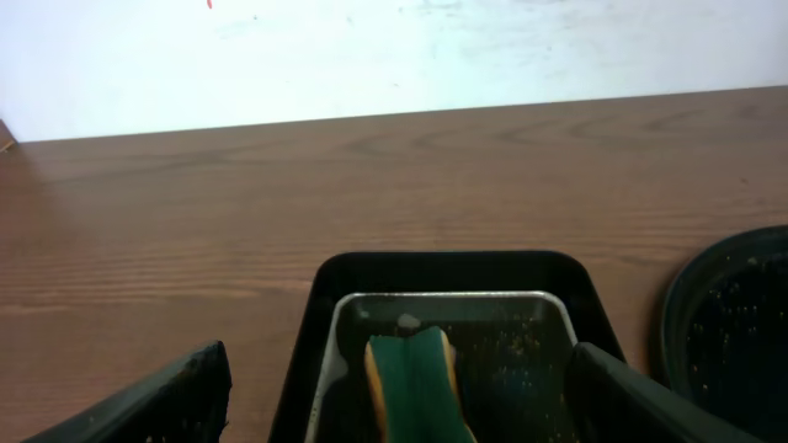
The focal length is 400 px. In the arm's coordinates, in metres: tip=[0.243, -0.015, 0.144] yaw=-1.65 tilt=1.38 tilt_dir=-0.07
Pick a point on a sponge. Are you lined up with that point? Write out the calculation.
Sponge: at (409, 363)
Spot straight below the gripper: below the image
Offset right in the image ≈ 0.002 m
Offset up in the image ≈ 0.082 m
Image right, in the arm's axes = (cos(yaw), sin(yaw)) = (cos(-1.65), sin(-1.65)) = (-0.079, -0.997)
Image up, in the arm's axes = (-sin(yaw), cos(yaw)) = (0.997, -0.079)
Move = offset right * image right + offset up * image up = 0.002 * (-0.079, -0.997) + 0.082 * (0.997, -0.079) = (0.082, -0.008) m
Goal = tip + move = (0.243, -0.015) + (0.082, -0.008) = (0.325, -0.023) m
Length of the move = sqrt(0.082^2 + (-0.008)^2) = 0.082 m
Lined up (within 0.02 m)? 0.082 >= 0.02, so no
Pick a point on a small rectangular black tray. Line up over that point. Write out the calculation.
Small rectangular black tray: at (357, 272)
Spot straight below the gripper: below the image
Offset right in the image ≈ -0.035 m
Offset up in the image ≈ 0.163 m
Image right, in the arm's axes = (cos(yaw), sin(yaw)) = (cos(-1.65), sin(-1.65)) = (-0.079, -0.997)
Image up, in the arm's axes = (-sin(yaw), cos(yaw)) = (0.997, -0.079)
Move = offset right * image right + offset up * image up = -0.035 * (-0.079, -0.997) + 0.163 * (0.997, -0.079) = (0.165, 0.022) m
Goal = tip + move = (0.243, -0.015) + (0.165, 0.022) = (0.408, 0.007) m
Length of the move = sqrt(0.165^2 + 0.022^2) = 0.166 m
Lined up already (within 0.02 m)? 0.166 >= 0.02, so no
